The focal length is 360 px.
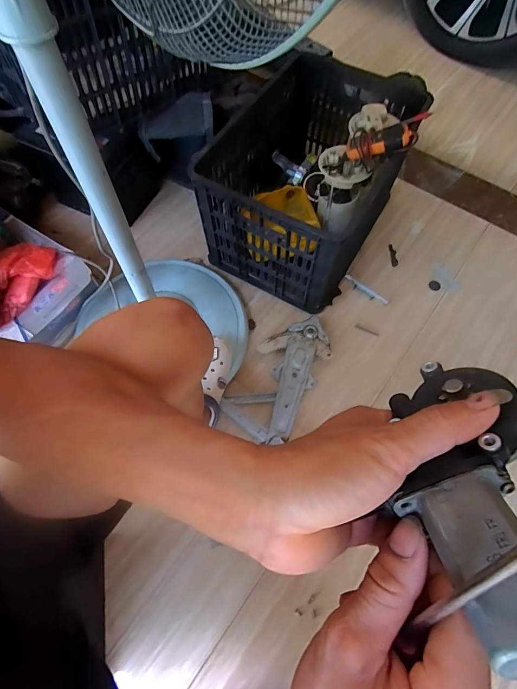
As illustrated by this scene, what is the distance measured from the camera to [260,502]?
0.170 m

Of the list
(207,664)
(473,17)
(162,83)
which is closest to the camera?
(207,664)

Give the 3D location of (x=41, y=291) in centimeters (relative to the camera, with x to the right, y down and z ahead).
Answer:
(-44.3, -10.9, 72.4)

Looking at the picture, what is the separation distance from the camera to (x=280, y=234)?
26.64 inches

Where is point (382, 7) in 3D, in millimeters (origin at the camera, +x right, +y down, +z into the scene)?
(463, -1262, 1329)

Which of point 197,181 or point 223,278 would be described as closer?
point 197,181

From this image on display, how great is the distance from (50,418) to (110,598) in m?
0.581

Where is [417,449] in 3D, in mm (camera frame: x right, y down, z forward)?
(77, 51, 173)

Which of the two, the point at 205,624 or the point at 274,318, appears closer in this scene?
the point at 205,624

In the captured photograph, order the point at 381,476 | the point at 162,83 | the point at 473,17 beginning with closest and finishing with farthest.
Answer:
1. the point at 381,476
2. the point at 162,83
3. the point at 473,17

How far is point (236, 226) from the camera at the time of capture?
0.717 m

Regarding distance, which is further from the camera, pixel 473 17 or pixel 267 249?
pixel 473 17

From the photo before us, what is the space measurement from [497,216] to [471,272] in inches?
8.89

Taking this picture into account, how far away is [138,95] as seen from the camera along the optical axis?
77.3 centimetres

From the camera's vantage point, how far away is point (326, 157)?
0.733 meters

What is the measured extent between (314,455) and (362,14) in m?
1.796

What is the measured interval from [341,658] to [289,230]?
0.597 m

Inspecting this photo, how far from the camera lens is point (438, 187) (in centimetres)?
100.8

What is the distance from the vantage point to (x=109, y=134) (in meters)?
0.771

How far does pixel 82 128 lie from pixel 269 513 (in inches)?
16.74

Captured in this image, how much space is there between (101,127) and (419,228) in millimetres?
796

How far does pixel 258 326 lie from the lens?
2.789ft

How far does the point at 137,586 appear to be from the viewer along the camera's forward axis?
62.5cm
